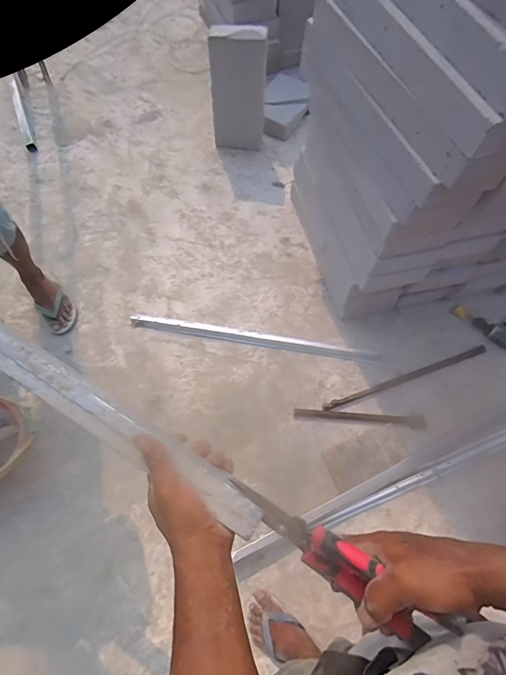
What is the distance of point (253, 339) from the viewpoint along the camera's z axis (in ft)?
4.61

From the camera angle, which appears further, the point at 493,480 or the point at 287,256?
the point at 287,256

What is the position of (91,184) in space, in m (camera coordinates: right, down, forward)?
(-0.676, -0.640, 1.693)

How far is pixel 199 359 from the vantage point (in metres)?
1.37

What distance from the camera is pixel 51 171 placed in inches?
67.77

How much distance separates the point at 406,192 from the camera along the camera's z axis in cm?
88.1

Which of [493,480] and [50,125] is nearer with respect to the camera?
[493,480]

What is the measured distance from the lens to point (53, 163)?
1739 millimetres

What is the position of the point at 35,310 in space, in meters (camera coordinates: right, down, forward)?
(-0.756, -0.095, 1.409)

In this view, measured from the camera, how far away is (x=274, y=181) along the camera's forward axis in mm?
1727

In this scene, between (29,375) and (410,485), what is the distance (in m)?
1.12

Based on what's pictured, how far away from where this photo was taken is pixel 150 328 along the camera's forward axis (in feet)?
4.60

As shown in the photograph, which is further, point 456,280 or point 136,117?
point 136,117

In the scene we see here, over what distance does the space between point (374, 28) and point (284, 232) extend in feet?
2.58

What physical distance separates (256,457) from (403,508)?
1.502 feet

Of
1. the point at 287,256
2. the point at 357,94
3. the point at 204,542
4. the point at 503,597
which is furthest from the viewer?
the point at 287,256

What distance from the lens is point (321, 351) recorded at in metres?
1.39

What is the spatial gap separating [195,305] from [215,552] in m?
1.15

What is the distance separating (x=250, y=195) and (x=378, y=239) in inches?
31.28

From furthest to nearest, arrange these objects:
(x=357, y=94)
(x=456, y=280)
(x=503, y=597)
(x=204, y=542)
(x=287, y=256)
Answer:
(x=287, y=256), (x=456, y=280), (x=357, y=94), (x=204, y=542), (x=503, y=597)

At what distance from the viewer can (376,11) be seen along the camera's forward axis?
2.734ft

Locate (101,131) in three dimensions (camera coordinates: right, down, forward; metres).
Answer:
(-0.691, -0.938, 1.850)

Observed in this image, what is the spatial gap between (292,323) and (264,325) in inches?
4.13
